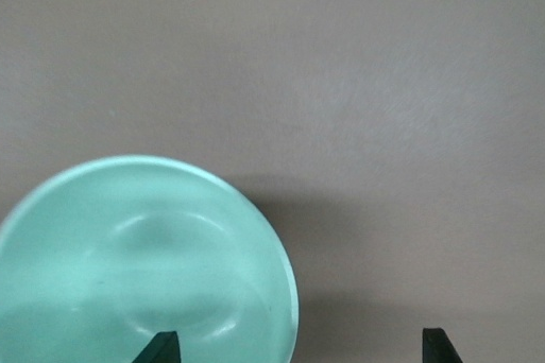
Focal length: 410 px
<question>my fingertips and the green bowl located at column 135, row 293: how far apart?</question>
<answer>10.8 cm</answer>
